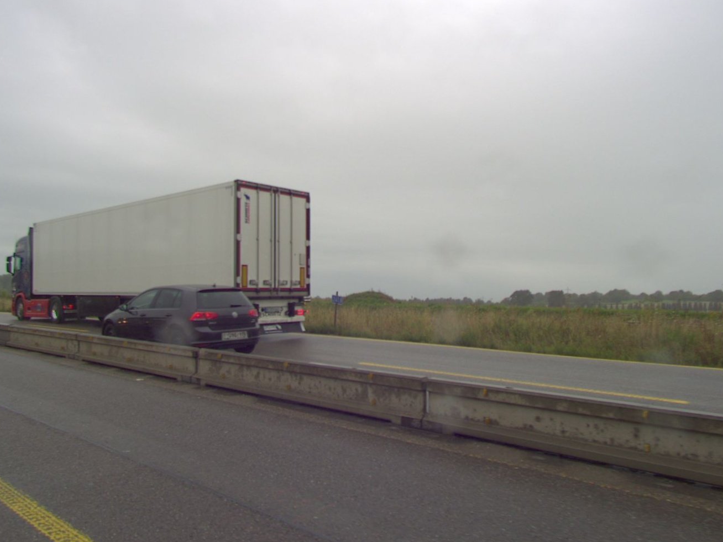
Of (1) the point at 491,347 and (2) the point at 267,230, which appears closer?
(2) the point at 267,230

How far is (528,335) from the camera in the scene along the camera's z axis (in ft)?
51.0

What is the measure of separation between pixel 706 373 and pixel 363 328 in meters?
10.3

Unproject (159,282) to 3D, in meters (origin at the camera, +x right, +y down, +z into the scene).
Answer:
(-5.93, 0.31, 15.94)

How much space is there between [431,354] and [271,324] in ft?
13.9

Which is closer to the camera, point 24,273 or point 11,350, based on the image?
point 11,350

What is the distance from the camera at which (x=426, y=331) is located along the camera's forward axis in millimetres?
16286

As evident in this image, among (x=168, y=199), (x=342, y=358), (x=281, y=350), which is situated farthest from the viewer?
(x=168, y=199)

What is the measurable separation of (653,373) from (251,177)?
9.09 meters

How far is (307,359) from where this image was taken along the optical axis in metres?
9.84

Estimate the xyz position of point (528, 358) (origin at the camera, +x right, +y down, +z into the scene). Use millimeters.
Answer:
(3296, 1696, 11056)

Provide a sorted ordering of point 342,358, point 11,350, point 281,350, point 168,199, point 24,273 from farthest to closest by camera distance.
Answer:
1. point 24,273
2. point 168,199
3. point 11,350
4. point 342,358
5. point 281,350

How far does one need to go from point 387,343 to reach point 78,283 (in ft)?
40.1

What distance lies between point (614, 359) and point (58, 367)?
11638mm

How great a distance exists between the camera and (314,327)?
379 inches

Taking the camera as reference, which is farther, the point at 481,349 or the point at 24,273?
the point at 24,273

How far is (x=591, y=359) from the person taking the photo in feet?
35.5

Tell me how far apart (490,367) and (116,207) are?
523 inches

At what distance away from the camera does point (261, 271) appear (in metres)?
13.0

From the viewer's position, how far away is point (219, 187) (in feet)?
46.4

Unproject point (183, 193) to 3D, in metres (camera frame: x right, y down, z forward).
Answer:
(-4.97, -2.11, 15.25)

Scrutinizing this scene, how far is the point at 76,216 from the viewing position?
19.7 m

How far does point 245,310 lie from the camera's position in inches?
358
